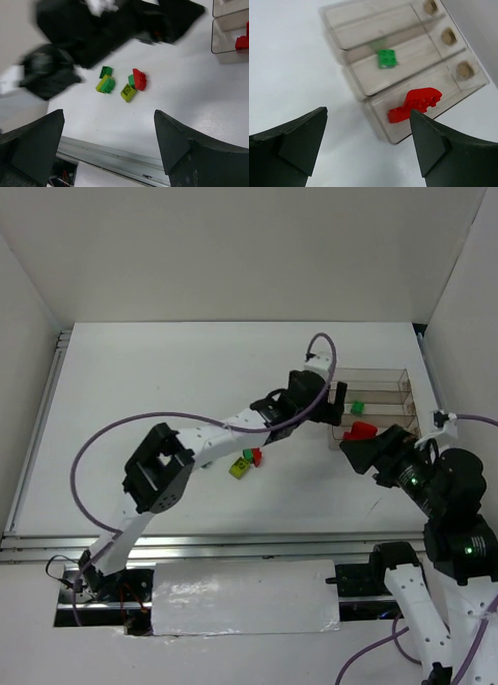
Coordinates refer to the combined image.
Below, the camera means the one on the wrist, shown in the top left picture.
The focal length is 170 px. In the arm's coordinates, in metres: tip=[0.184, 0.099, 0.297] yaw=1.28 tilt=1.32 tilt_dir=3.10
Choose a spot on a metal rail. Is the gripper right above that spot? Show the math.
Metal rail: pixel (116, 157)
Spot straight below the gripper: (209, 136)
Error right in the picture ≈ -0.263 m
Error up in the picture ≈ -0.045 m
Picture right, in the arm's axes = (cos(yaw), sin(yaw)) = (cos(1.28), sin(1.28)) = (0.287, 0.958)
Picture up, in the arm's axes = (-sin(yaw), cos(yaw)) = (-0.958, 0.287)
Move = error right × picture right + error up × picture up = -0.263 × (0.287, 0.958) + (-0.045) × (-0.958, 0.287) = (-0.032, -0.265) m
New position = tip + move = (0.184, 0.099) + (-0.032, -0.265) = (0.152, -0.166) m
Distance to move = √((-0.032)² + (-0.265)²) = 0.267 m
Lined up (within 0.02 m)? 0.267 ≥ 0.02, so no
